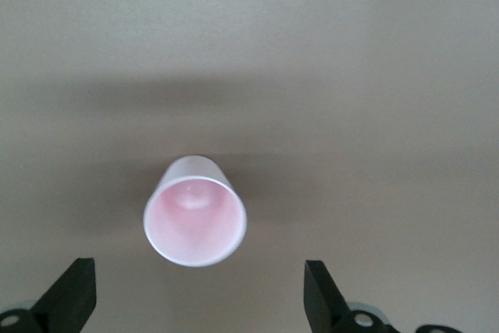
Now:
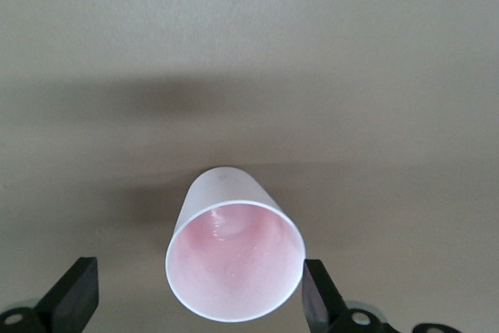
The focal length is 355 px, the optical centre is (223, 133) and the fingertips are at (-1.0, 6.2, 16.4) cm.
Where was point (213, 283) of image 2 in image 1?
[181, 240]
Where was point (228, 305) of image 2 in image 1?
[191, 255]
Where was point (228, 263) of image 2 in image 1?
[195, 227]
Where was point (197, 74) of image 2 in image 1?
[178, 76]
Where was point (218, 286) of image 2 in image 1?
[185, 243]
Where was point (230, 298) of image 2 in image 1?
[193, 251]
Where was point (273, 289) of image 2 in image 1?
[225, 244]
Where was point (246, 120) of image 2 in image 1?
[215, 118]
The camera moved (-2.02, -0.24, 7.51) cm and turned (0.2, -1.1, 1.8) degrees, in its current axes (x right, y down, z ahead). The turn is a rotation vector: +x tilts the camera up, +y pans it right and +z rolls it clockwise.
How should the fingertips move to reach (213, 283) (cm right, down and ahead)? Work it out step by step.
Match in image 1: (181, 240)
Lens distortion: small
With the camera's turn undone = (181, 240) rotated by (-0.2, 1.1, -1.8) degrees = (191, 242)
Shift in y = 242 - 283 = -41 px
Pixels from centre = 242 - 133 = 109 px
Depth = (focal length * move down - pixels from centre * move ahead) / shift = (355 * (-0.24) - 109 * 7.51) / (-41) = (-85.2 - 818.59) / (-41) = -903.79 / (-41) = 22.0 cm
Right of the camera = (x - centre x) * depth / focal length = (213 - 223) * 22.0 / 355 = -0.6 cm
Down from the camera = (y - centre y) * depth / focal length = (283 - 133) * 22.0 / 355 = 9.3 cm
Offset = (right, down, depth) - fingertips = (-0.6, 9.3, 22.0) - (-1.0, 6.2, 16.4) = (0.4, 3.1, 5.6) cm
Between the fingers? no
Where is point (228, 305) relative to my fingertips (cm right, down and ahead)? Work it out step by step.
Match in image 1: (191, 255)
Lens distortion: small
With the camera's turn undone = (191, 255) rotated by (-0.2, 1.1, -1.8) degrees = (202, 257)
Shift in y = 257 - 305 = -48 px
Pixels from centre = 257 - 133 = 124 px
Depth = (focal length * move down - pixels from centre * move ahead) / shift = (355 * (-0.24) - 124 * 7.51) / (-48) = (-85.2 - 931.24) / (-48) = -1016.44 / (-48) = 21.2 cm
Right of the camera = (x - centre x) * depth / focal length = (228 - 223) * 21.2 / 355 = 0.3 cm
Down from the camera = (y - centre y) * depth / focal length = (305 - 133) * 21.2 / 355 = 10.3 cm
Offset = (right, down, depth) - fingertips = (0.3, 10.3, 21.2) - (-1.0, 6.2, 16.4) = (1.3, 4.1, 4.8) cm
Between the fingers? no
